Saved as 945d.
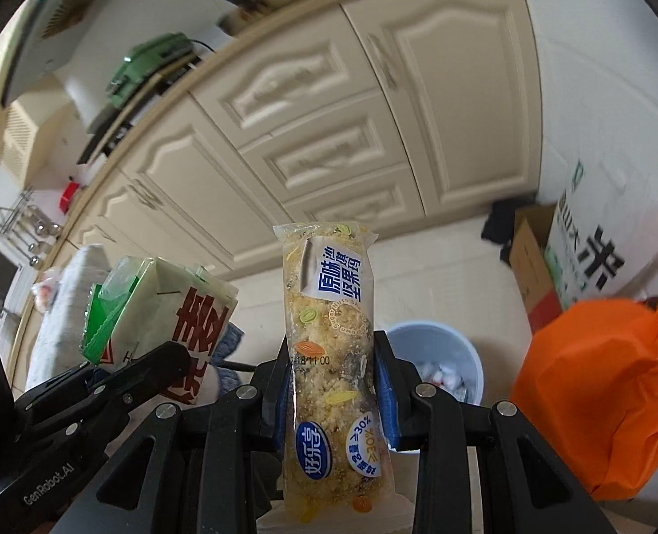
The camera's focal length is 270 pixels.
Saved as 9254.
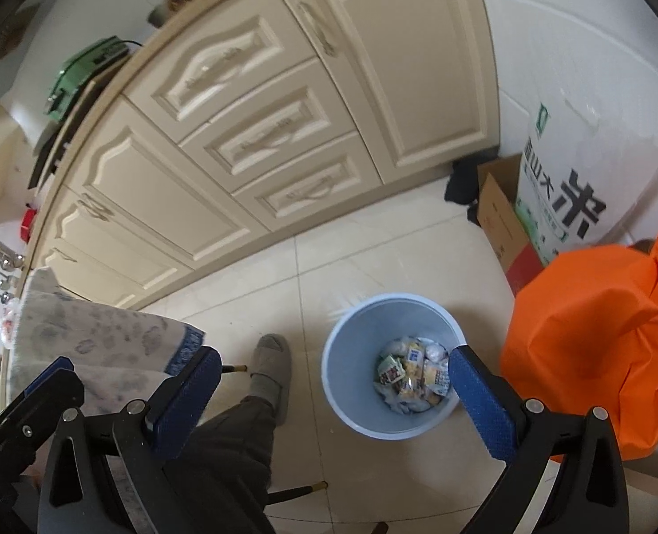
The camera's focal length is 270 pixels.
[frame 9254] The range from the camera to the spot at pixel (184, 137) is 56.8 centimeters.
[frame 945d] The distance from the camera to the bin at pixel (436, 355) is 61.3 centimeters.
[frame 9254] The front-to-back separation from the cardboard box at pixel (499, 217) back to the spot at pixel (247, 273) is 48.4 centimeters.
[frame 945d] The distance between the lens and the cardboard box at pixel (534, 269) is 53.1 centimeters.
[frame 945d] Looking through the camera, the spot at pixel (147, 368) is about 10.3 centimeters away.
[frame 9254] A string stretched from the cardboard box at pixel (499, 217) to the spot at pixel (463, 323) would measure 28.9 centimeters.
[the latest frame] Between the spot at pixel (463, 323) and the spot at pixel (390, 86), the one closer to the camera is the spot at pixel (390, 86).
